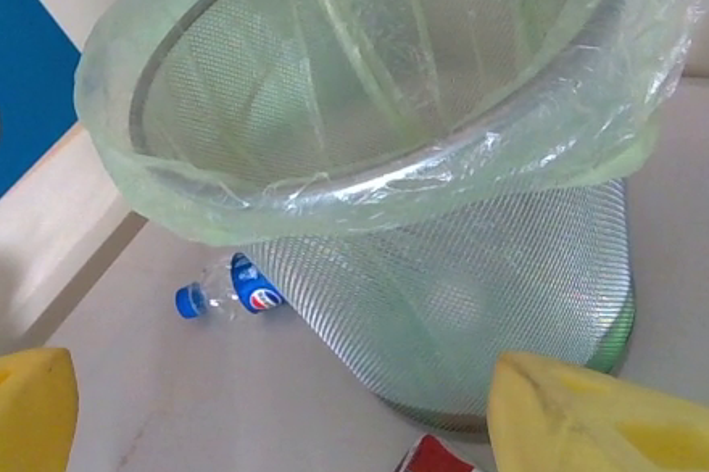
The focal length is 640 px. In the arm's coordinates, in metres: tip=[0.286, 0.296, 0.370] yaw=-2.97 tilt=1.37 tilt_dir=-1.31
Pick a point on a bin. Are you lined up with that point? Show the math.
Bin: at (471, 292)
Where the gripper would land if it went straight down: below the picture
Gap right in the picture ≈ 0.018 m
Gap up in the picture ≈ 0.136 m
Picture right, in the arm's axes = (cos(yaw), sin(yaw)) = (cos(-2.97), sin(-2.97)) = (-0.985, -0.171)
Picture up, in the arm's axes = (-sin(yaw), cos(yaw)) = (0.171, -0.985)
Move = gap right × picture right + gap up × picture up = 0.018 × (-0.985, -0.171) + 0.136 × (0.171, -0.985) = (0.006, -0.137) m
New position = tip + move = (0.286, 0.296) + (0.006, -0.137) = (0.292, 0.159) m
Distance to move = √(0.006² + (-0.137)²) = 0.137 m
Lined up (within 0.02 m)? 0.137 ≥ 0.02, so no
